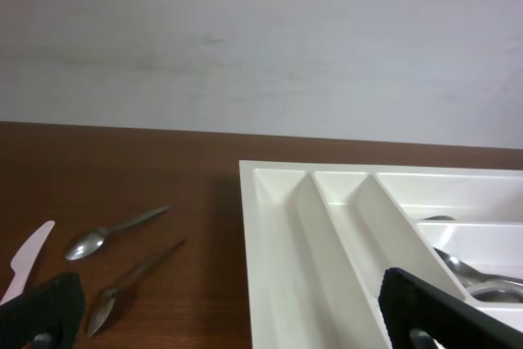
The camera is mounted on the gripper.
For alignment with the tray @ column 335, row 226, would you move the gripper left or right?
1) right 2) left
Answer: 1
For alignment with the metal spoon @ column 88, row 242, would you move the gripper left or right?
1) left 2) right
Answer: 1
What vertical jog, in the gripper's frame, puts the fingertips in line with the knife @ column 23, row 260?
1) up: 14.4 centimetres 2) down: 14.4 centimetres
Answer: 2
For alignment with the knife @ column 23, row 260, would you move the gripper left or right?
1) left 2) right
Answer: 1
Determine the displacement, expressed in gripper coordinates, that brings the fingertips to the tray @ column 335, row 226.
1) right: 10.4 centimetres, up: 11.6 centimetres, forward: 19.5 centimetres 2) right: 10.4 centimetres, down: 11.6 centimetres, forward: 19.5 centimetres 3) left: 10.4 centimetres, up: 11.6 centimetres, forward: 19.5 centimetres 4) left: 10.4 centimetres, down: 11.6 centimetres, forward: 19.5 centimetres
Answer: 2
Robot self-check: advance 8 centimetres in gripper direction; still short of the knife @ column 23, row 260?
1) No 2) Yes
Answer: 2
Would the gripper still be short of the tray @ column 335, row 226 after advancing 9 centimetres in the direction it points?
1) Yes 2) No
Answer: 1
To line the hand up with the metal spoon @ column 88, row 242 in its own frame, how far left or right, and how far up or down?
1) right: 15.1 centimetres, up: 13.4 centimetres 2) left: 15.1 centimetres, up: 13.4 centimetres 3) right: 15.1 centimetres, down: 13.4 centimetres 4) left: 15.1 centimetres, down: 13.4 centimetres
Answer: 4
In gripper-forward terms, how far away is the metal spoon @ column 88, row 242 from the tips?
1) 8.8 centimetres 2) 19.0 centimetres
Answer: 2
